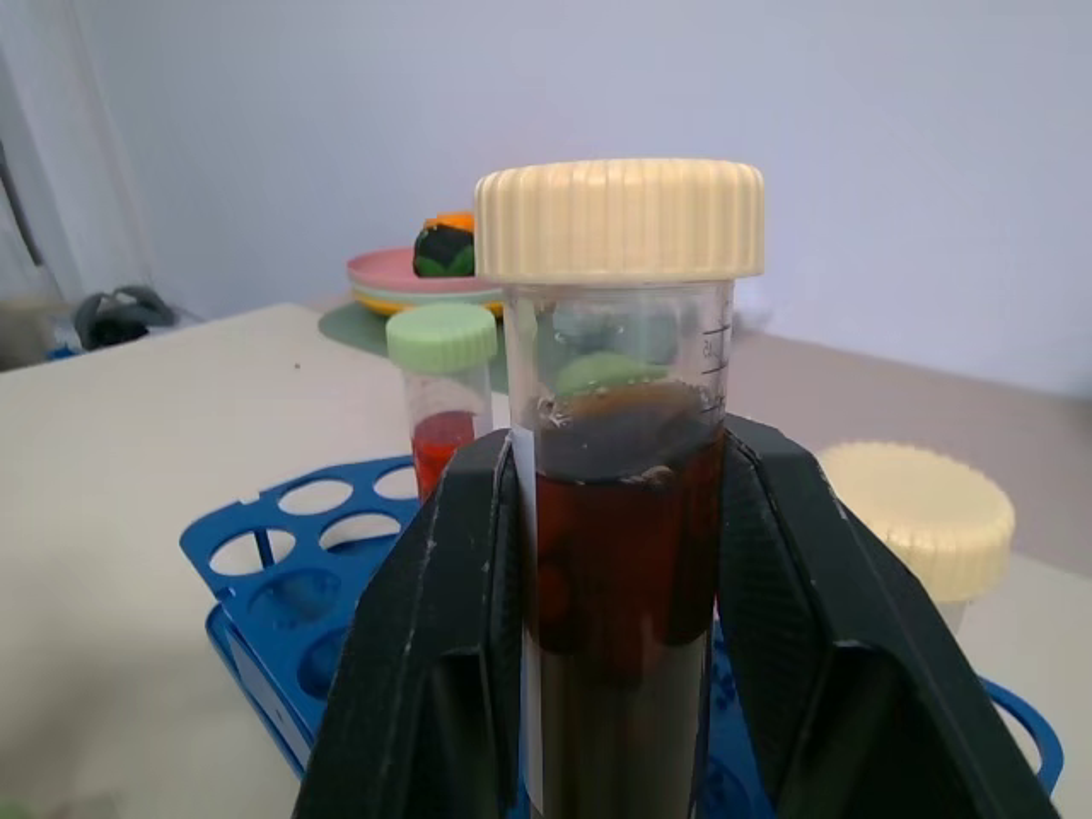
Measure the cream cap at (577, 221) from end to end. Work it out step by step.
Actual size ≈ 3.3 cm
Edges: (475, 221), (763, 221)
Apparent size = 763 - 475 = 288 px
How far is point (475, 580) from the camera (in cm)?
6.4
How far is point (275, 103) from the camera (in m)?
0.841
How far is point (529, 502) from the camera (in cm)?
8.2
